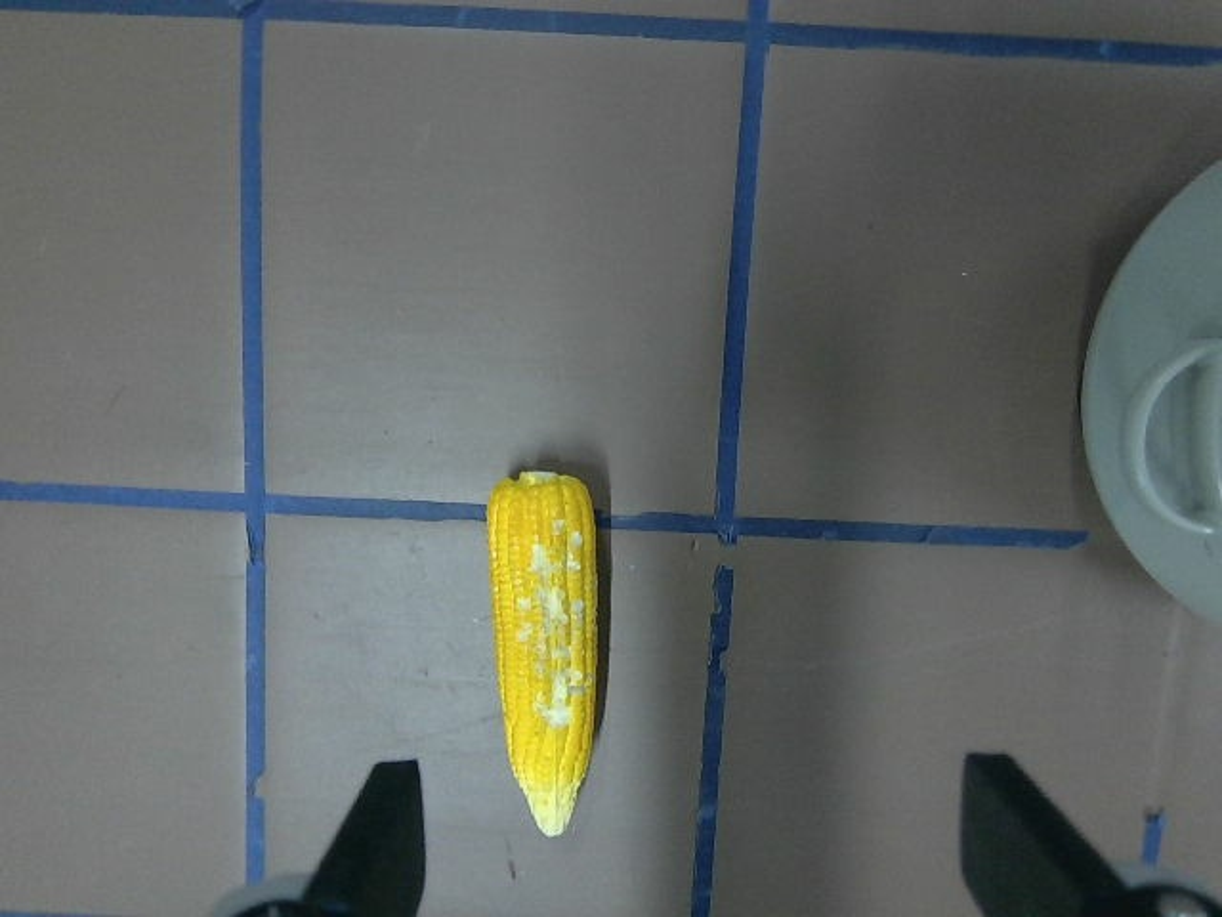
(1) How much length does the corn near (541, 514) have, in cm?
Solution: 18.2
